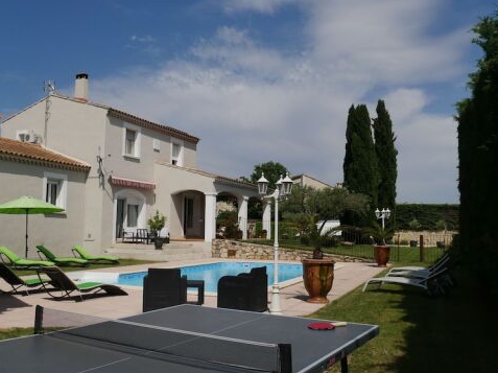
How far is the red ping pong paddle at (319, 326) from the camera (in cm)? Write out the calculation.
Endpoints: (307, 326), (335, 326)
Actual span ≈ 24.5 cm
Span in pixels = 335 - 307 = 28 px
Focal length ≈ 480 px
Depth = focal length · actual span / span in pixels = 480 · 24.5 / 28 = 420.0 cm
